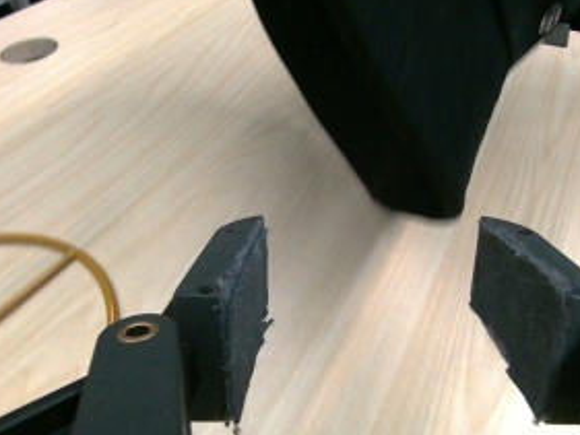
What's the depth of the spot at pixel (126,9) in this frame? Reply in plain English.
Relative to the camera, the spot at pixel (126,9) sits at a depth of 49 centimetres.
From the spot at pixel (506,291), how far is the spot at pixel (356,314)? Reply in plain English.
The 3D distance between the spot at pixel (506,291) and the spot at pixel (356,314) comes to 14 centimetres.
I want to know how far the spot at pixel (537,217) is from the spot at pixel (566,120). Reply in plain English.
The distance separating the spot at pixel (537,217) and the spot at pixel (566,120) is roughly 11 centimetres.
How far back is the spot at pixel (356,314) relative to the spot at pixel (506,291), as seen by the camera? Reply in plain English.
Depth-wise, the spot at pixel (356,314) exceeds the spot at pixel (506,291) by 13 centimetres.
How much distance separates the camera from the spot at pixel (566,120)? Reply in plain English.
From where the picture was taken, the spot at pixel (566,120) is about 31 centimetres away.
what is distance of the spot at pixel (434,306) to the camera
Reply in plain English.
The spot at pixel (434,306) is at a depth of 22 centimetres.
